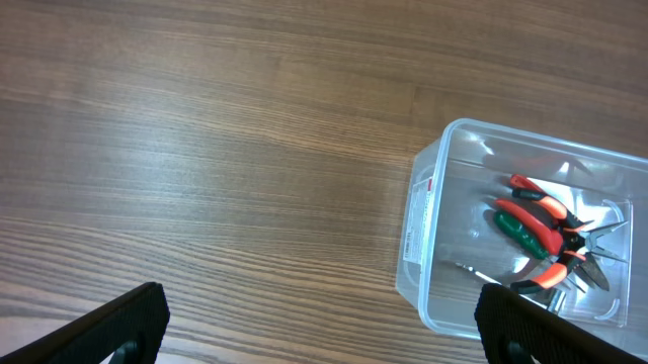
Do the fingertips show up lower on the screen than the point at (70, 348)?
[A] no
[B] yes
[A] no

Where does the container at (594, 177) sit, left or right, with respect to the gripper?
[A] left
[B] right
[B] right

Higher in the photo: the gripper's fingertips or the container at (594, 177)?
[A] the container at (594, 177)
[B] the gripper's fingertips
[A] the container at (594, 177)

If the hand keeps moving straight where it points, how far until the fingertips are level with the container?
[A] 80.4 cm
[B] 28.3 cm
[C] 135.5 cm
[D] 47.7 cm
[B] 28.3 cm

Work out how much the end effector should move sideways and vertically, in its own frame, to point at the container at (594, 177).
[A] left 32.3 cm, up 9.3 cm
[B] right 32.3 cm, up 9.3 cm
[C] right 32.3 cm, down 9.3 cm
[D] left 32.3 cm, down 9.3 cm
[C] right 32.3 cm, down 9.3 cm

